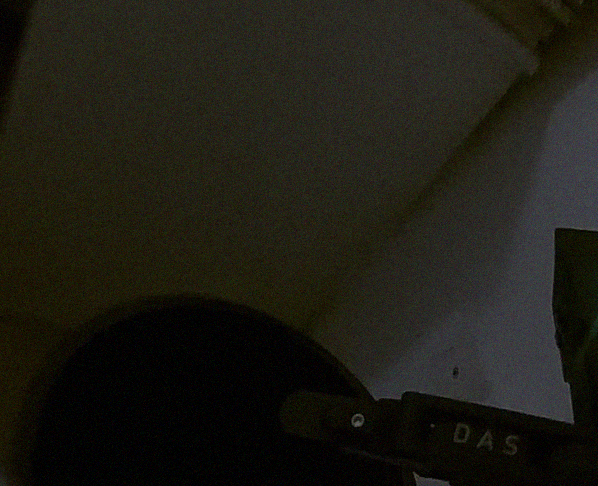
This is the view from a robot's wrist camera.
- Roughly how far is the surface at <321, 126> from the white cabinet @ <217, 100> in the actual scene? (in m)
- They're about 0.132 m apart.
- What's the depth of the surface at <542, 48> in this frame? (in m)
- Maybe 0.651 m.
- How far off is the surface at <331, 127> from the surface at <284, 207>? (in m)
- roughly 0.139 m
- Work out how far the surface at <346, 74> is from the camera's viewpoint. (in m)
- The depth is 0.621 m.
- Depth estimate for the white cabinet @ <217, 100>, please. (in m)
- 0.621 m or so.
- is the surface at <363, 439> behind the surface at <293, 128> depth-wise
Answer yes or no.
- no
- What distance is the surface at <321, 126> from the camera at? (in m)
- It's roughly 0.668 m from the lens.
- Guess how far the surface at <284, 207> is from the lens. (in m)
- Roughly 0.750 m.
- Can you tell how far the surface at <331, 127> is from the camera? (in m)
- The camera is 0.671 m from the surface at <331, 127>.
